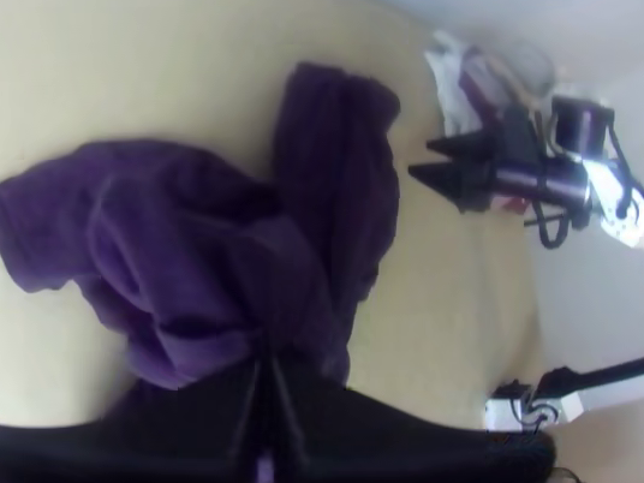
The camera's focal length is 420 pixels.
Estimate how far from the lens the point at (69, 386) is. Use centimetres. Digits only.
22.6
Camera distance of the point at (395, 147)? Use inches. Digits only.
20.5
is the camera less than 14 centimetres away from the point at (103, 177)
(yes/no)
no
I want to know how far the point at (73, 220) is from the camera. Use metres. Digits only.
0.230
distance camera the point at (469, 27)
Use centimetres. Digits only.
89.7
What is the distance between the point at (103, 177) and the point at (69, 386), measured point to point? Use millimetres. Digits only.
145
